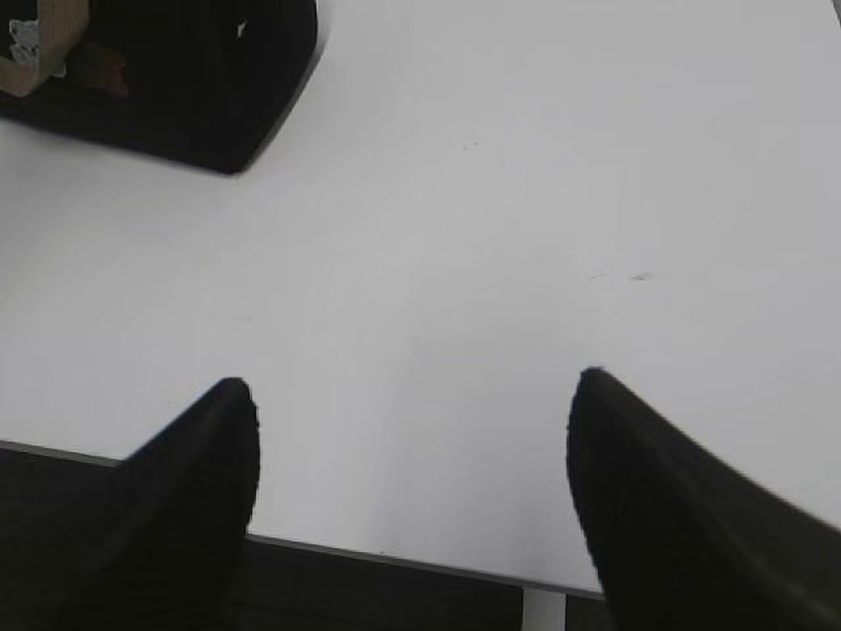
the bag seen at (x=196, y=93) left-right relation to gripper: left
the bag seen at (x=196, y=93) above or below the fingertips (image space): above
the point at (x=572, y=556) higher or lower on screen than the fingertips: lower
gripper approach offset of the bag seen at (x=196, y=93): 31.8 cm
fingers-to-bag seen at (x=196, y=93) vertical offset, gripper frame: up by 1.9 cm
